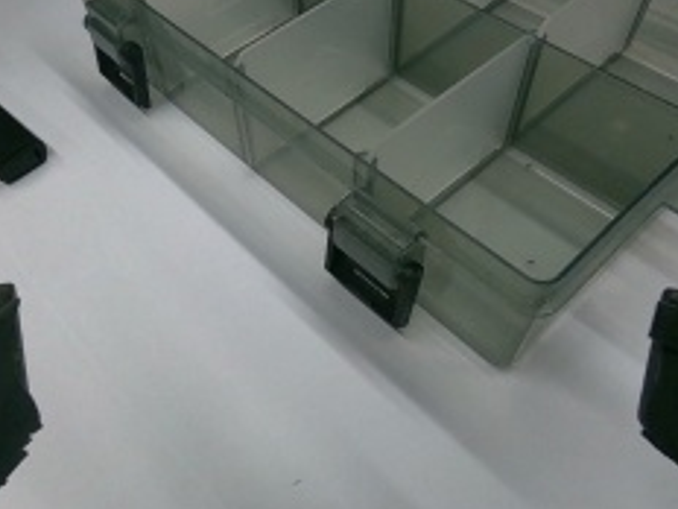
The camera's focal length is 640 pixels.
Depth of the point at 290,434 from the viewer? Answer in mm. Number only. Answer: 150
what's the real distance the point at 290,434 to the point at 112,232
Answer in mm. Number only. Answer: 83
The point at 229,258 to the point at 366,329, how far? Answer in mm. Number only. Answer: 44
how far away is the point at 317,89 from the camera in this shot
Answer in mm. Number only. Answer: 197
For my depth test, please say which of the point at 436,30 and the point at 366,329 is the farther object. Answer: point at 436,30
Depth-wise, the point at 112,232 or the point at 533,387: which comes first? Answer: point at 533,387
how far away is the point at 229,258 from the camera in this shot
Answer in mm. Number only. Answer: 180
